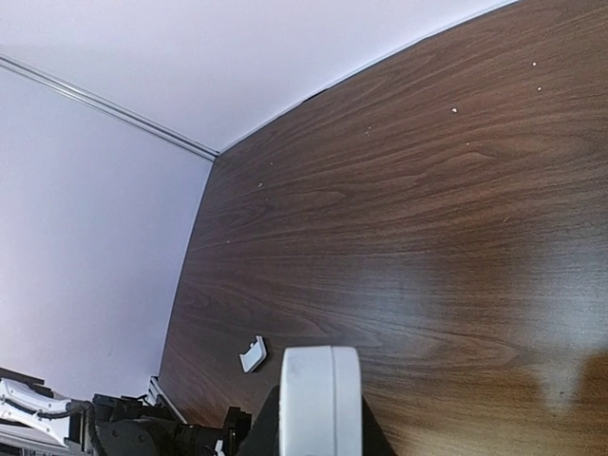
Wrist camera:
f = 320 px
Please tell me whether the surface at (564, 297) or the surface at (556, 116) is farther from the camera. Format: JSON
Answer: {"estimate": "surface at (556, 116)"}
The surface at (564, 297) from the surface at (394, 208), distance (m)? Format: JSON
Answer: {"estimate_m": 0.211}
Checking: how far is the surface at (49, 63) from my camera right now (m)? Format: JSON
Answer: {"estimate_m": 0.621}
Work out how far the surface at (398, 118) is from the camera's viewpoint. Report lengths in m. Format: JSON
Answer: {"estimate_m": 0.404}
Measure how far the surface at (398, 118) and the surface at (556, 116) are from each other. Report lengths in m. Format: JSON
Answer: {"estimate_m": 0.211}
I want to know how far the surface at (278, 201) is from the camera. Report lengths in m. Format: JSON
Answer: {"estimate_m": 0.564}
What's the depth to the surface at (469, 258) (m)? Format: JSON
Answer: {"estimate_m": 0.271}
